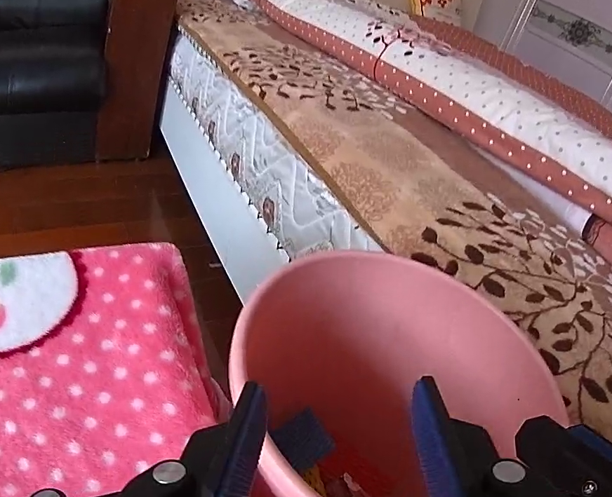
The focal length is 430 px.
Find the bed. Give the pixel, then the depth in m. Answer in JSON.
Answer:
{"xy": [477, 209], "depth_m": 0.480}

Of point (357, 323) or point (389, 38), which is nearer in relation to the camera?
point (357, 323)

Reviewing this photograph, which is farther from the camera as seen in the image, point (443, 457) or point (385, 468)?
point (385, 468)

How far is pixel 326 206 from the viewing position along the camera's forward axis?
55.5 centimetres

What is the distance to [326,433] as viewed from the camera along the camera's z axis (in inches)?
14.64

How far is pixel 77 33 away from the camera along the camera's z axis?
1.13 m

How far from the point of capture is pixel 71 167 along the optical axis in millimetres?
1170

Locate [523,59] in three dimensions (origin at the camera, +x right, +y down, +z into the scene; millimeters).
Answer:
(1468, -1344, 2512)

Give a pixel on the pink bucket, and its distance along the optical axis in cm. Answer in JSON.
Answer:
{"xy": [386, 323], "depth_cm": 34.1}

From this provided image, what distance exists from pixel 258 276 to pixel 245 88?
331 millimetres

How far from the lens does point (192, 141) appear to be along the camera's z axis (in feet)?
3.30

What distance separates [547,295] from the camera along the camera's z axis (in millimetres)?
378

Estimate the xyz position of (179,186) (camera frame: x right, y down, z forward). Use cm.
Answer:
(-37.3, -18.4, 122.8)

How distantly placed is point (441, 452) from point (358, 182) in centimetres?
43.7

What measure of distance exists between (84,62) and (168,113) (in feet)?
1.00

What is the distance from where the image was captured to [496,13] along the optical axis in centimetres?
228.3

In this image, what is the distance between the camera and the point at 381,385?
37.2 cm

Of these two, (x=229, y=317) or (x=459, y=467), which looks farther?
(x=229, y=317)

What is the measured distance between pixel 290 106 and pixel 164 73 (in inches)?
30.35
